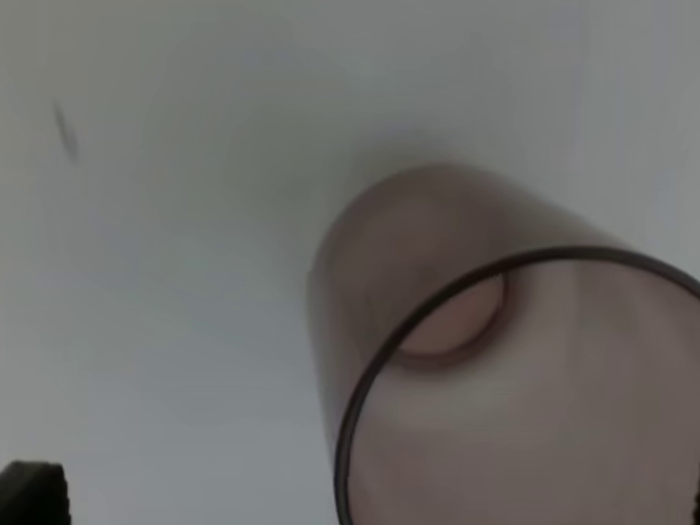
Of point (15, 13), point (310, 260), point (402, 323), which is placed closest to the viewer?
point (402, 323)

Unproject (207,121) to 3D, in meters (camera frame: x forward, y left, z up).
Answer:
(0.214, 0.031, 0.031)

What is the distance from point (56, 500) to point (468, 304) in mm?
136

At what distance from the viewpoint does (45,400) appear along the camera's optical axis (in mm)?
227

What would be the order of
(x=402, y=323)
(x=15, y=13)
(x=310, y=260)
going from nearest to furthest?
(x=402, y=323), (x=15, y=13), (x=310, y=260)

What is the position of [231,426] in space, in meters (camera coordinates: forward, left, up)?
(0.234, 0.028, -0.039)

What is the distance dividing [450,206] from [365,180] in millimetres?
21

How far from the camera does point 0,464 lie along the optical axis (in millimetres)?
230

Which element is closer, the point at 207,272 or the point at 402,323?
the point at 402,323

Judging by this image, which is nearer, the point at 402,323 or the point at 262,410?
the point at 402,323

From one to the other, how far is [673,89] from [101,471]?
161 millimetres

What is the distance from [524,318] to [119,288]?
0.095 m

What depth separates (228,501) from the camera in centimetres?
23.9

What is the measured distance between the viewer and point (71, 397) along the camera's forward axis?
0.746ft

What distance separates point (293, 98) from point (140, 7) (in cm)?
3.7

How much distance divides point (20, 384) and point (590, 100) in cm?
14.6

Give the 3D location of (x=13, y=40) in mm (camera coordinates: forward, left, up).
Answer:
(205, 70, 46)

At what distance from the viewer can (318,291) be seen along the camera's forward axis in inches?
8.94

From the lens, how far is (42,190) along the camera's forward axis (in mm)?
214

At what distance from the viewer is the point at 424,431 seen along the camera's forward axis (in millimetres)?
226

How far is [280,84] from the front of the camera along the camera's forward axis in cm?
21.4

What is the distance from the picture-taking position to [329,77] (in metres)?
0.215

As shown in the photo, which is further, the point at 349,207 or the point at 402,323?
the point at 349,207
